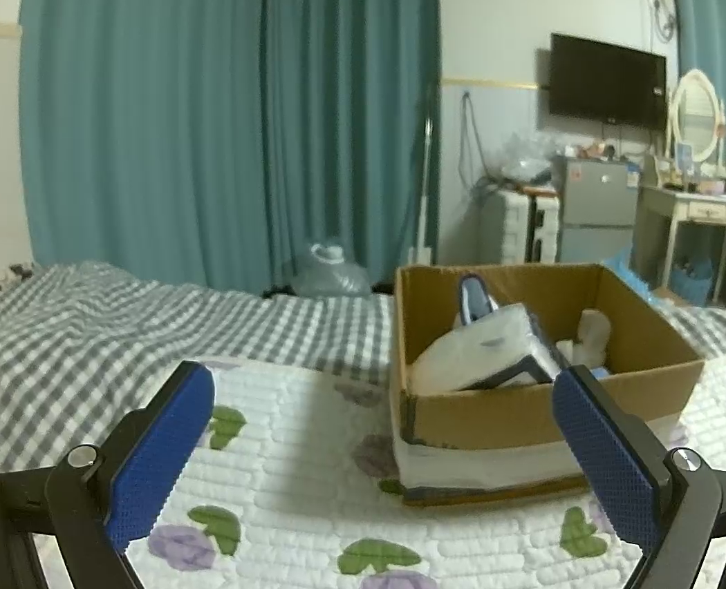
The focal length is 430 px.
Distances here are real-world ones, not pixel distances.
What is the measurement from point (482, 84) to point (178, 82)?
4.620ft

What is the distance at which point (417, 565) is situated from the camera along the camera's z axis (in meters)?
0.203

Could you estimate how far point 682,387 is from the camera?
21.9 centimetres

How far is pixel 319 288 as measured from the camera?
1.549 metres

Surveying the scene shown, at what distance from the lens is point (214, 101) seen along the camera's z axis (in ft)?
4.615

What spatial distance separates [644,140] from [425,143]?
1.202m

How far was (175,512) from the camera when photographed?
0.739ft

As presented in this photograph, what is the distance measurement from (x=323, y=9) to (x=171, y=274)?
1.509 metres

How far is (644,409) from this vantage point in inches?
8.79

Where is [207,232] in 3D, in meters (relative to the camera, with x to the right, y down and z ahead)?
(-0.571, -0.217, 1.474)

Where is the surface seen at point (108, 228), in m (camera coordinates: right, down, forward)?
(-0.628, -0.147, 0.910)

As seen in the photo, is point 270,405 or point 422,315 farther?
point 422,315

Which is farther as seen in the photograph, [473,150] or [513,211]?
[473,150]

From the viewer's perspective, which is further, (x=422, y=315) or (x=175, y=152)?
(x=175, y=152)

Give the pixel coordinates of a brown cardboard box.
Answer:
[541,409]

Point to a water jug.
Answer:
(328,277)

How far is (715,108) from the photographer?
1.578 meters

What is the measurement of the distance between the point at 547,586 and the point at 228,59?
181.4cm

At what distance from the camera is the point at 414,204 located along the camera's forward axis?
6.807 ft
